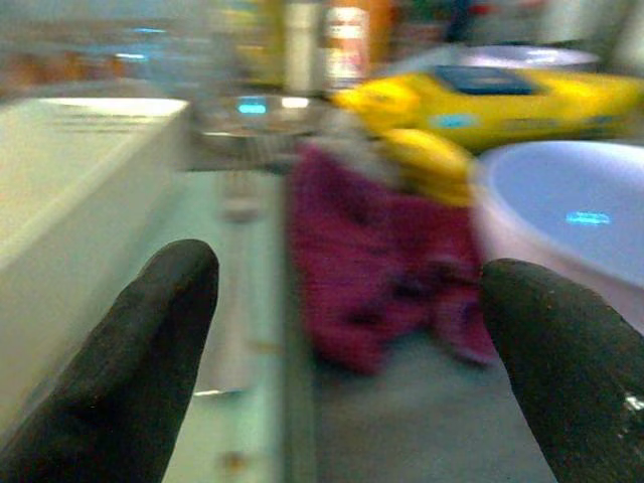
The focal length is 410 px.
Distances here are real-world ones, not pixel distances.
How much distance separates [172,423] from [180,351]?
0.013 meters

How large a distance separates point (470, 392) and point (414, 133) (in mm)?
151

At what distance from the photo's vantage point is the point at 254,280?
18.0 cm

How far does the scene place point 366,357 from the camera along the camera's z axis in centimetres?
16.1

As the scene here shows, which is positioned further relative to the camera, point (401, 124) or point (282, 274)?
point (401, 124)

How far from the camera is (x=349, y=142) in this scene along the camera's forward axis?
0.314 metres

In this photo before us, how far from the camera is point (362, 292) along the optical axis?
16.9 cm

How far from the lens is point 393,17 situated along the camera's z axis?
0.467 meters

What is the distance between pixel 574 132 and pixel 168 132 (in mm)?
313

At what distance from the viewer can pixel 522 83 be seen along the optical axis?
0.356 m

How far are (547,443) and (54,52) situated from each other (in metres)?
0.559

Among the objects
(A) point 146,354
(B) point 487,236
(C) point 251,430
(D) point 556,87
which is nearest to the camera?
(A) point 146,354

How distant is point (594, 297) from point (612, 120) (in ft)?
1.142

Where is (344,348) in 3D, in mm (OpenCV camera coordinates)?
(7, 43, 160)

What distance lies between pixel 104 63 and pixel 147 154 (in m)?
0.347

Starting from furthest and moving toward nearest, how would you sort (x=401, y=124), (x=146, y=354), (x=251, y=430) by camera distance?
(x=401, y=124), (x=251, y=430), (x=146, y=354)

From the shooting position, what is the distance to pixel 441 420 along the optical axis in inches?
5.89

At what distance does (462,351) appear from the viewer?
169 mm

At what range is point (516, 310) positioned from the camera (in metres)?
0.083

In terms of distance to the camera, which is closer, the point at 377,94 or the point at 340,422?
the point at 340,422

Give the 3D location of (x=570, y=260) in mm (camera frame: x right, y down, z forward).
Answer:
(79, 7, 132)

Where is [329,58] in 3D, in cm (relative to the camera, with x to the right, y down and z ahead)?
(0.3, -21.0, 47.3)

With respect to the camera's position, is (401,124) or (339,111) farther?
(339,111)
